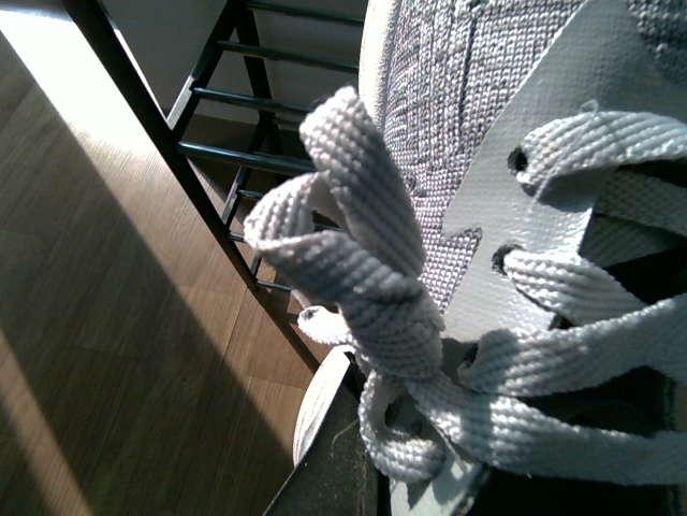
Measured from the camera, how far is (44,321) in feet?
2.275

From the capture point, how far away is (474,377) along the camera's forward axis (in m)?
0.066

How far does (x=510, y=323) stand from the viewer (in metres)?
0.071

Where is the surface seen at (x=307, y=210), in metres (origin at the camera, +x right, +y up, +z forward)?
(-0.006, 0.008, 0.067)

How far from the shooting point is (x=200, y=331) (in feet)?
2.291

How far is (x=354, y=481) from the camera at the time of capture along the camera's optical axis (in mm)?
60

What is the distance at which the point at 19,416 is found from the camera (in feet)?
2.099

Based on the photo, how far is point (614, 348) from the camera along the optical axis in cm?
6.2

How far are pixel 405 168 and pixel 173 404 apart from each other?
670mm

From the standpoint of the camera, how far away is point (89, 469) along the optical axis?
2.033 ft

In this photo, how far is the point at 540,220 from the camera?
0.071 meters

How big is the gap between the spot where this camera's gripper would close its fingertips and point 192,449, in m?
0.638

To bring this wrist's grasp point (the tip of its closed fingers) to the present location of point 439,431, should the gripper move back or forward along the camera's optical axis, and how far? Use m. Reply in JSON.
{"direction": "back", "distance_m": 0.035}

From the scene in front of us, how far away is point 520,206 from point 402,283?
27 mm

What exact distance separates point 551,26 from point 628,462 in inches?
2.79

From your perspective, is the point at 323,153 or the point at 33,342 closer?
the point at 323,153

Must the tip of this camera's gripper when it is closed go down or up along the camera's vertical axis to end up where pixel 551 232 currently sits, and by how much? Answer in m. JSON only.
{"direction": "up", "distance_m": 0.026}

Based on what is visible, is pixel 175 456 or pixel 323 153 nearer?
pixel 323 153

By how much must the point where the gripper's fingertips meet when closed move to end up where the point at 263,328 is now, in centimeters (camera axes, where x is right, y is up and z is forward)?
(-13.9, -8.4, 60.2)

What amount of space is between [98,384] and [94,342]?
2.67 inches

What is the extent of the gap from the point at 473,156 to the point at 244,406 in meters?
0.653

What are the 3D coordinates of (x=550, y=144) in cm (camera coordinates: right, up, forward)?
(3.3, 1.9, 6.9)

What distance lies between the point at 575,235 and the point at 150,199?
831 mm

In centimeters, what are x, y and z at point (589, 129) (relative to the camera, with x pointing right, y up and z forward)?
(3.9, 2.1, 6.7)

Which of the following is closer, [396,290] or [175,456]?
[396,290]
